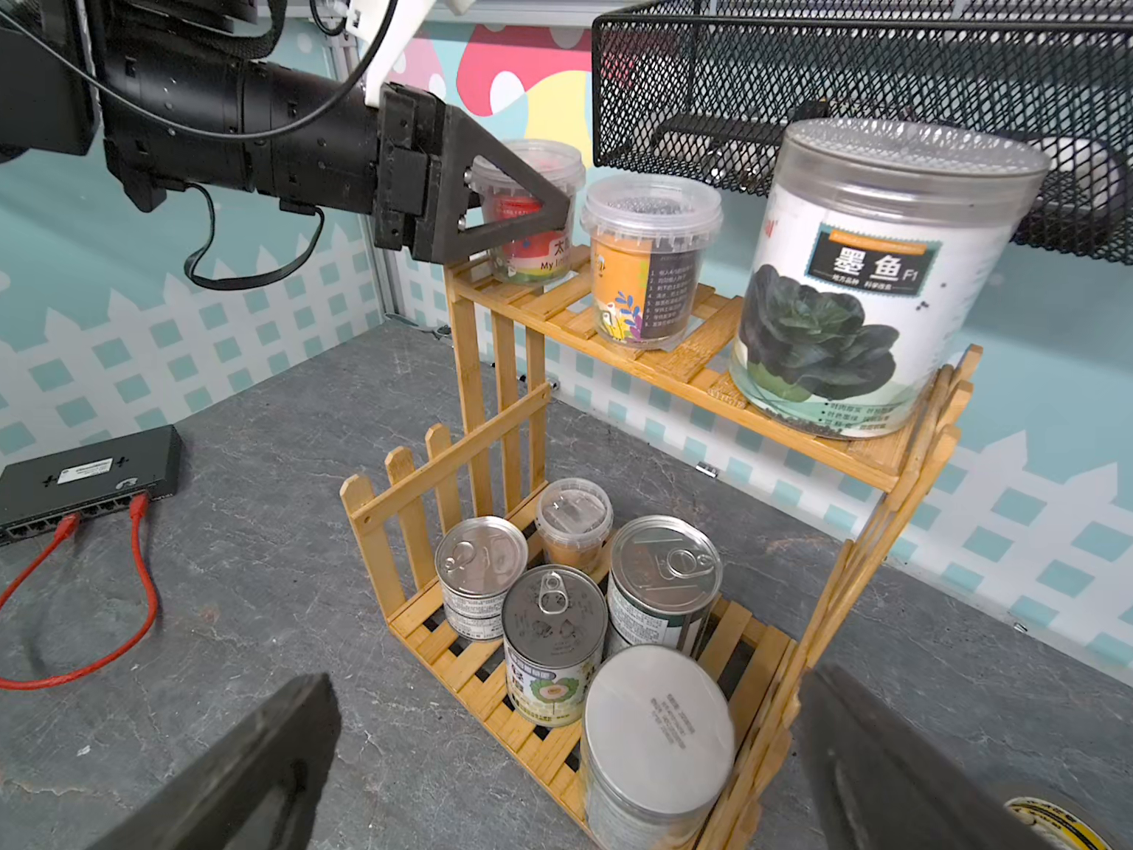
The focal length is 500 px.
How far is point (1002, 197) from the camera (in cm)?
15.6
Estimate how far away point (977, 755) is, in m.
0.388
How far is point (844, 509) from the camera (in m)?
0.574
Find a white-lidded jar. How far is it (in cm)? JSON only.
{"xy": [898, 204], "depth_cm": 16.0}
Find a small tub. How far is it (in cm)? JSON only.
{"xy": [652, 219], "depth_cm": 22.2}
